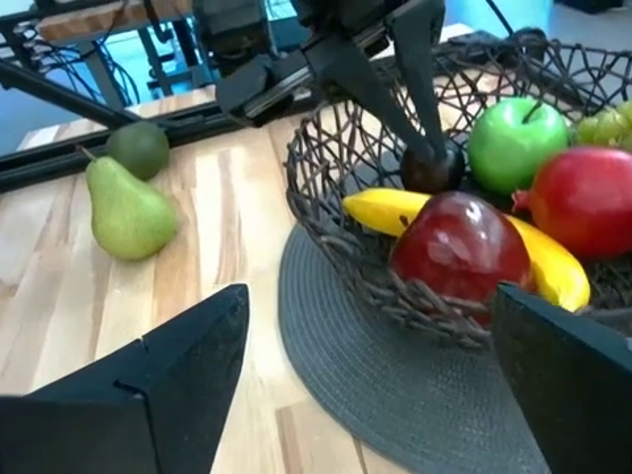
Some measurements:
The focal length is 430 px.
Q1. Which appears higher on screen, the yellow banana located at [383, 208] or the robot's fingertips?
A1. the yellow banana located at [383, 208]

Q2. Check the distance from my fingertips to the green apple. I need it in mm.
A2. 274 mm

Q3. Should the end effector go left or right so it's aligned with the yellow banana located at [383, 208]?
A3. right

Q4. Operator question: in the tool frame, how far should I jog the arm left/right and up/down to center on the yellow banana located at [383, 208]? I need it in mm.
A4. right: 23 mm, down: 43 mm

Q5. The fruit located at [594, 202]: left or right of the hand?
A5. right

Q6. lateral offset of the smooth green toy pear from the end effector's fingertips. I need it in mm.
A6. left: 193 mm

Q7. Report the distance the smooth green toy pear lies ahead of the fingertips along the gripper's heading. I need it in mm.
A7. 267 mm

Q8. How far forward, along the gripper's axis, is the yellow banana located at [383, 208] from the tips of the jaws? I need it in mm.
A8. 222 mm

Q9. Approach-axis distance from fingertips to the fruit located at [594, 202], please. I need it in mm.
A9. 163 mm

